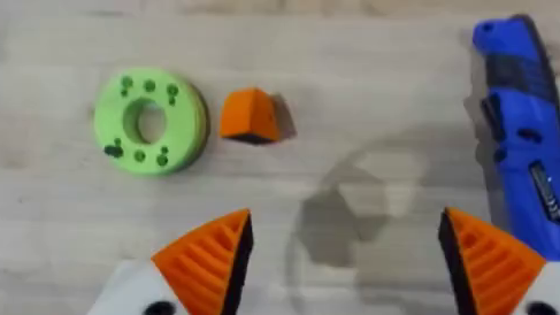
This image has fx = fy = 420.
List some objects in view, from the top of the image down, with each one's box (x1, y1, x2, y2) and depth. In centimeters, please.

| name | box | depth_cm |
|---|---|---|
| green ring | [94, 68, 207, 175] | 33.9 |
| orange plastic block | [220, 87, 281, 144] | 27.1 |

